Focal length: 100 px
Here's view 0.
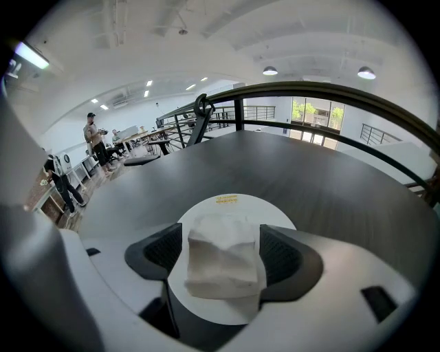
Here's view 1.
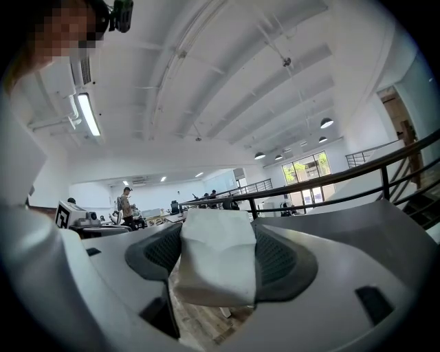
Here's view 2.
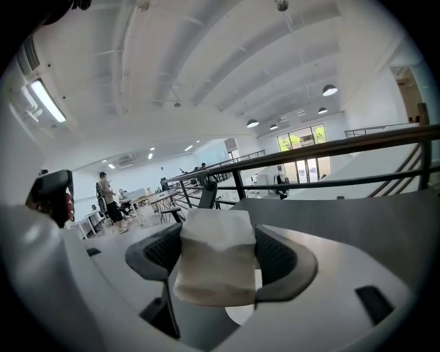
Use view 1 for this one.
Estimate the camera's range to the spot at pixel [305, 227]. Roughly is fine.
Approx. 59 cm
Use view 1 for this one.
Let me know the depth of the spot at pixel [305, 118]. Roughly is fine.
Approx. 402 cm
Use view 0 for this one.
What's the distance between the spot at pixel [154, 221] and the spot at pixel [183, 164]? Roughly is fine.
Approx. 20 cm
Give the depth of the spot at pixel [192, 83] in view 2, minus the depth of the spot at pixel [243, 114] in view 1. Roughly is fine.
-101 cm
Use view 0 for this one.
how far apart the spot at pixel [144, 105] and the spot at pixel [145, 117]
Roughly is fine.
Approx. 82 cm
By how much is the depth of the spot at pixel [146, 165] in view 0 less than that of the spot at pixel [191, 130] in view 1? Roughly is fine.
380 cm
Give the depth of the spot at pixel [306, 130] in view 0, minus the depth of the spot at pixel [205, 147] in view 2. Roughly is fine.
-586 cm
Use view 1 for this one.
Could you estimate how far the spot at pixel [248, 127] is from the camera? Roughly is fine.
Approx. 494 cm
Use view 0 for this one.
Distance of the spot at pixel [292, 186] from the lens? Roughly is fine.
Approx. 20 cm
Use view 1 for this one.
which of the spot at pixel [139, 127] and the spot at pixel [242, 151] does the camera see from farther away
The spot at pixel [242, 151]
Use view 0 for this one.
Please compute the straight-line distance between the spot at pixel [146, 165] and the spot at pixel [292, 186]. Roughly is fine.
Approx. 46 cm
